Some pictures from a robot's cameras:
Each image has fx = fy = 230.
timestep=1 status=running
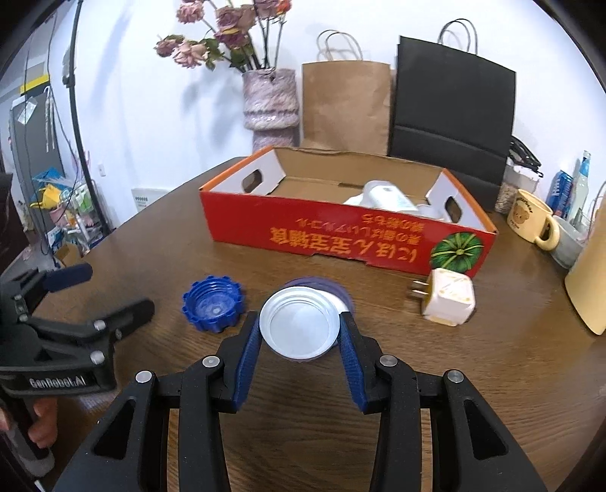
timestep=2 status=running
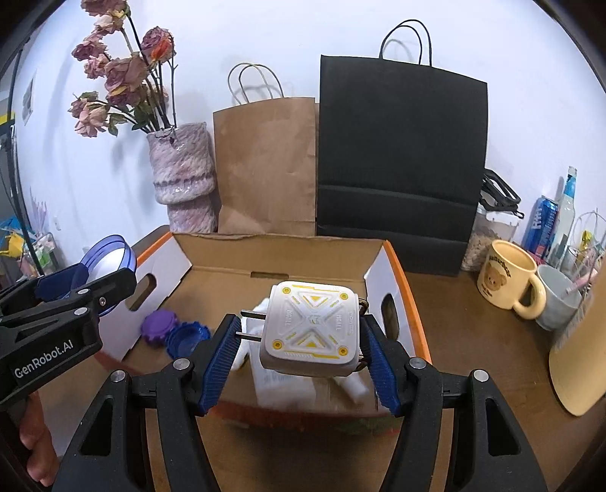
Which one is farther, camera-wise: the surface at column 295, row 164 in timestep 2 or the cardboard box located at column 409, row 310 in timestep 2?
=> surface at column 295, row 164 in timestep 2
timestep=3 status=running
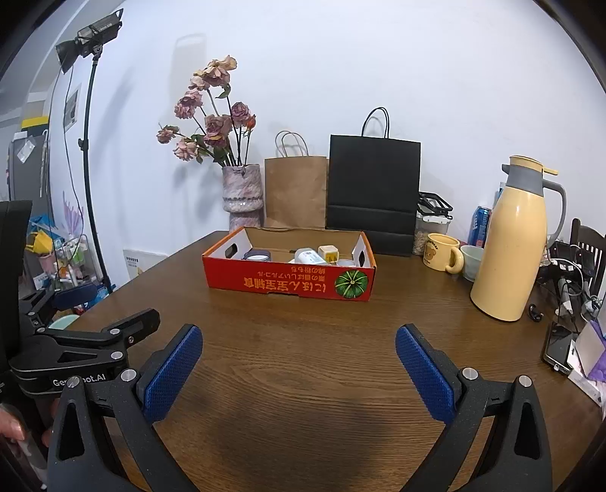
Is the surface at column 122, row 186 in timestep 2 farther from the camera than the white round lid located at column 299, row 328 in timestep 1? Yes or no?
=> yes
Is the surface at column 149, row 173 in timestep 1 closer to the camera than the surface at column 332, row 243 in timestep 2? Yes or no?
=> no
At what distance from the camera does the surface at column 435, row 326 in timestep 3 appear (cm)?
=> 33.5
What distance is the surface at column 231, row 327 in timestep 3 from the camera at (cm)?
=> 34.3
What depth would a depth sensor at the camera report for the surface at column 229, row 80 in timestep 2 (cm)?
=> 35.0
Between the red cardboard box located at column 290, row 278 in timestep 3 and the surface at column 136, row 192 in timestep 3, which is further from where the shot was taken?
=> surface at column 136, row 192 in timestep 3
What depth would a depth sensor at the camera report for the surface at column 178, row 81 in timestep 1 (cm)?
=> 54.0
